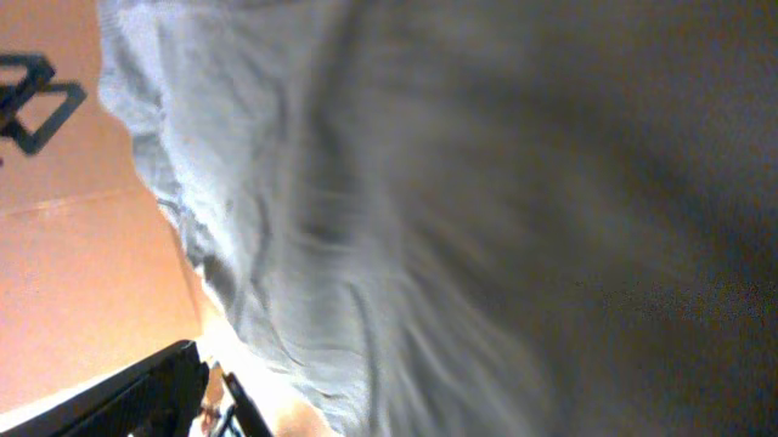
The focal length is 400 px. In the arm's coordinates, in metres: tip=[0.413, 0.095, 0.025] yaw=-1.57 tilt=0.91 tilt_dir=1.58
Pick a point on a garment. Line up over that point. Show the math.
Garment: at (460, 180)
Spot straight below the gripper: (492, 300)
Offset right in the picture ≈ -0.017 m
Offset up in the picture ≈ 0.033 m
Picture right, in the arm's axes = (cos(yaw), sin(yaw)) = (cos(-1.57), sin(-1.57)) = (0.001, -1.000)
Picture up, in the arm's axes = (-sin(yaw), cos(yaw)) = (1.000, 0.001)
Move = offset right × picture right + offset up × picture up = -0.017 × (0.001, -1.000) + 0.033 × (1.000, 0.001) = (0.033, 0.017) m
New position = tip + move = (0.413, 0.095) + (0.033, 0.017) = (0.446, 0.112) m
Length of the move = √(0.033² + 0.017²) = 0.037 m
Lined up already (within 0.02 m)? 0.037 ≥ 0.02, so no
